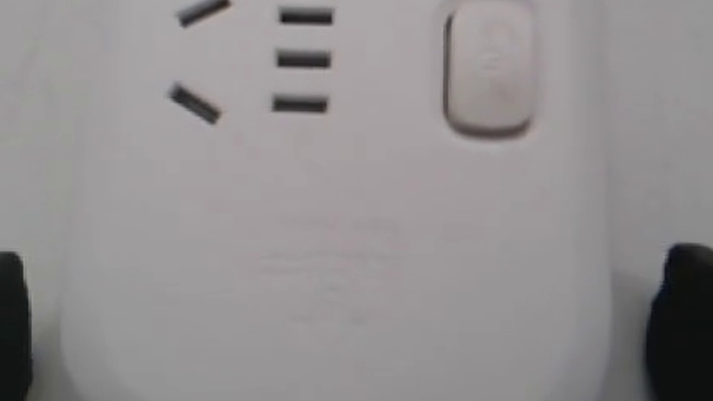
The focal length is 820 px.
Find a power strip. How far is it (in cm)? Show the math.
Position in the image: (342, 243)
Edges: (114, 113), (587, 113)
Span in pixels = 587 - 114 = 473 px
Physical span ≈ 6.4 cm
Distance from the camera = focal length × physical span / span in pixels = 820 × 6.4 / 473 = 11.1 cm
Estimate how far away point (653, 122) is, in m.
0.138
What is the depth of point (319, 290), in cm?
10.4
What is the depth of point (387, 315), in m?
0.103
